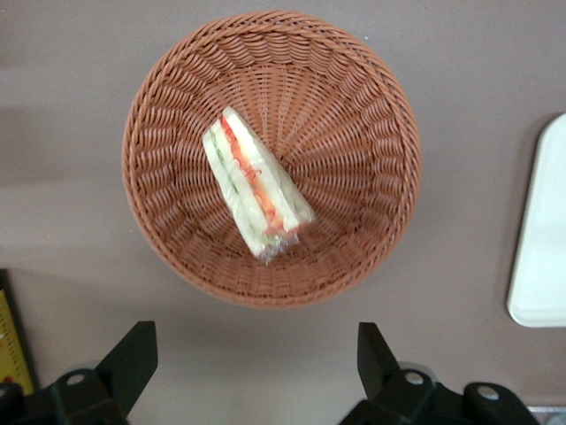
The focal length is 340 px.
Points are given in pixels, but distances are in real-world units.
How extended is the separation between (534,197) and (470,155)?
0.308 ft

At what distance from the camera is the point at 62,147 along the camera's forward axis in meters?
0.384

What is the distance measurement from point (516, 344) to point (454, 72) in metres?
0.365

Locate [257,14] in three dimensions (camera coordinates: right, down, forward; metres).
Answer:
(-0.023, -0.171, 0.289)

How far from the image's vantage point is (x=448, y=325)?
451 millimetres

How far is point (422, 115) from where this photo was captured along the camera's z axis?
366 mm

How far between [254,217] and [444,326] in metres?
0.324

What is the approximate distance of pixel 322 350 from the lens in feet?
1.533

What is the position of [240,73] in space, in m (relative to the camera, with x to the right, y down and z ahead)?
(-0.045, -0.146, 0.346)

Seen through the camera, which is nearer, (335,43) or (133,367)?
(133,367)

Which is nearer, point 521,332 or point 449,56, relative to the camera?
point 449,56

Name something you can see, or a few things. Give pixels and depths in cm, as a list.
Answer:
- basket (354, 134): 36.2 cm

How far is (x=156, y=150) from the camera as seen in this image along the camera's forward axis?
354 millimetres

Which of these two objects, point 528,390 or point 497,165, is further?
point 528,390

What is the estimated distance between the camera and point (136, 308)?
45.1cm

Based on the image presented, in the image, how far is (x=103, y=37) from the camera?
347mm

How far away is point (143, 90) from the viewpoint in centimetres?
31.2

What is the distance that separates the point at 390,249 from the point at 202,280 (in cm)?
20.4
